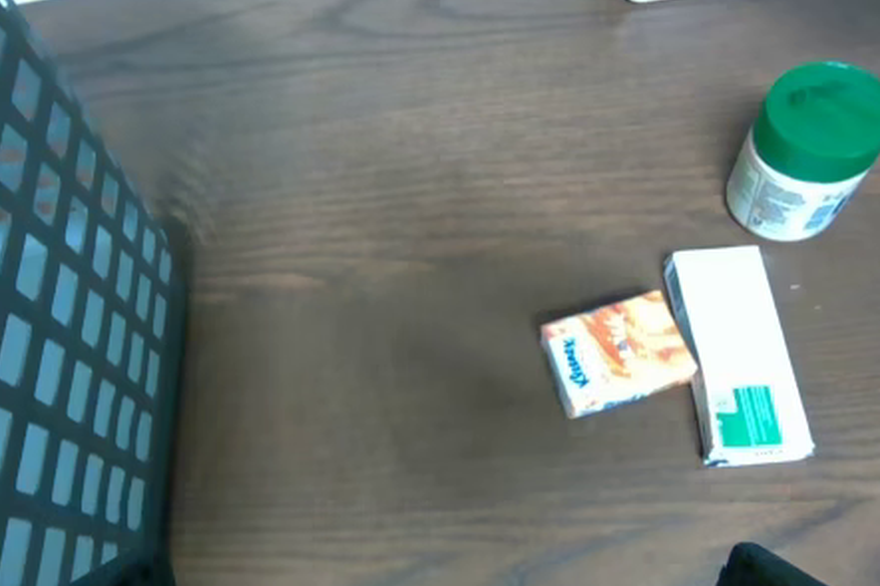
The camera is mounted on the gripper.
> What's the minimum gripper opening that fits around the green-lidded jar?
approximately 6.4 cm
